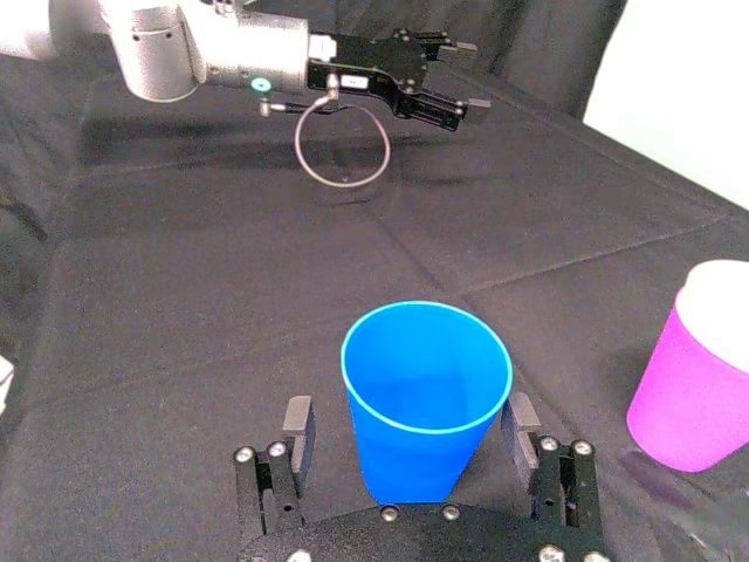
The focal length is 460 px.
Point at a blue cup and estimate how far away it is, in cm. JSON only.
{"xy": [428, 399], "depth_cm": 22.2}
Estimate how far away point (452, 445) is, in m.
0.15
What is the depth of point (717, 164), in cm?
71.2
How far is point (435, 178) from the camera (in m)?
0.46
